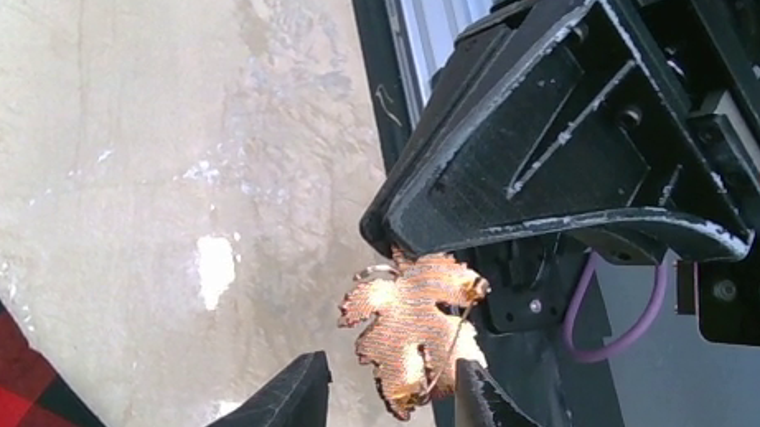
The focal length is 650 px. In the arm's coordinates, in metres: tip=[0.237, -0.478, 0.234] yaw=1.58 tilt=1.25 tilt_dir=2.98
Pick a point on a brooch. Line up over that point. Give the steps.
Brooch: at (411, 325)
Spot straight below the gripper: (388, 370)
Gap right in the picture ≈ 0.002 m
Gap up in the picture ≈ 0.009 m
Picture right, in the arm's axes = (cos(yaw), sin(yaw)) = (cos(1.58), sin(1.58)) = (-0.009, 1.000)
Picture up, in the arm's axes = (-sin(yaw), cos(yaw)) = (-1.000, -0.009)
Move = gap right × picture right + gap up × picture up = 0.002 × (-0.009, 1.000) + 0.009 × (-1.000, -0.009) = (-0.009, 0.002) m
Target = tip + move = (0.237, -0.478) + (-0.009, 0.002) = (0.228, -0.476) m
Distance to move = √((-0.009)² + 0.002²) = 0.009 m
Lined up to begin with (within 0.02 m)? 0.009 < 0.02, so yes
